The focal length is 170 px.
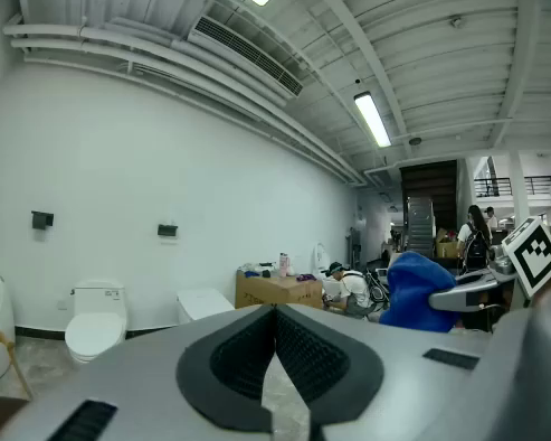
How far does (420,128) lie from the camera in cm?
200.4

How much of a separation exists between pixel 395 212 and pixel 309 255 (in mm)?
3193

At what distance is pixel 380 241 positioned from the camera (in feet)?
14.229

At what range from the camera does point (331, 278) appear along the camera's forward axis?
213.0cm

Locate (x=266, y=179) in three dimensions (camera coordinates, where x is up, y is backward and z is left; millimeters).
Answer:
(557, -2259, 122)

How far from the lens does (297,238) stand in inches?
105.01

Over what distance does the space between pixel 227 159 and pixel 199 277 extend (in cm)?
133.3

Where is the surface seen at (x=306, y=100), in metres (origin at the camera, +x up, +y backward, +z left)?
(1.603, -1.959, -0.415)

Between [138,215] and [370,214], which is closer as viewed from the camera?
[138,215]

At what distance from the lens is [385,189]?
4277mm

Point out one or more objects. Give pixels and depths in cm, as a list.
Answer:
- cloth (414, 291): 20.5 cm

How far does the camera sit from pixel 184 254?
4.946 ft

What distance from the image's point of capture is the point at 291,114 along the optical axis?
2.269 metres

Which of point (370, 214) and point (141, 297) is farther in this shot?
point (370, 214)

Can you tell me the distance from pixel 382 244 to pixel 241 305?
4305 mm

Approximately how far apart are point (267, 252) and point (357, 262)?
8.926ft

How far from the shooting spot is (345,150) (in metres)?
3.082

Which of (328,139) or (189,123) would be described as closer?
(189,123)
